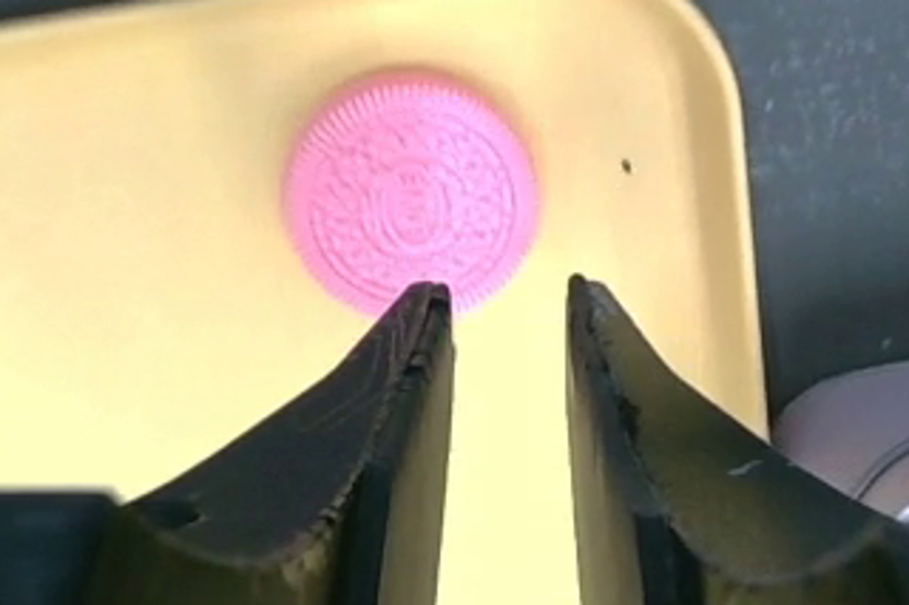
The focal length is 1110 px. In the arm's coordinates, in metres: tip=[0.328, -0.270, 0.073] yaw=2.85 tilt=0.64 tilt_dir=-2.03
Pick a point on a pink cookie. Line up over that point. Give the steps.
Pink cookie: pixel (410, 177)
Going straight down, the gripper lands at: (475, 216)
Gap right in the image ≈ -0.011 m
Gap up in the image ≈ 0.007 m
Image right, in the arm's axes = (cos(yaw), sin(yaw)) = (cos(2.85), sin(2.85)) = (-0.958, 0.287)
Image up, in the arm's axes = (-sin(yaw), cos(yaw)) = (-0.287, -0.958)
Move = gap right × image right + gap up × image up = -0.011 × (-0.958, 0.287) + 0.007 × (-0.287, -0.958) = (0.009, -0.010) m
Target = tip + move = (0.328, -0.270) + (0.009, -0.010) = (0.337, -0.280) m
Length of the move = √(0.009² + (-0.010)²) = 0.013 m
Lined up to begin with (within 0.02 m)? 0.013 < 0.02, so yes
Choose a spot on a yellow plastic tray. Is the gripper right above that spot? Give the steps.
Yellow plastic tray: pixel (18, 220)
Going straight down, the gripper lands at: (475, 216)
Gap right in the image ≈ -0.078 m
Gap up in the image ≈ 0.000 m
Image right, in the arm's axes = (cos(yaw), sin(yaw)) = (cos(2.85), sin(2.85)) = (-0.958, 0.287)
Image up, in the arm's axes = (-sin(yaw), cos(yaw)) = (-0.287, -0.958)
Move = gap right × image right + gap up × image up = -0.078 × (-0.958, 0.287) + 0.000 × (-0.287, -0.958) = (0.075, -0.022) m
Target = tip + move = (0.328, -0.270) + (0.075, -0.022) = (0.403, -0.292) m
Length of the move = √(0.075² + (-0.022)²) = 0.078 m
Lined up (within 0.02 m)? 0.078 ≥ 0.02, so no
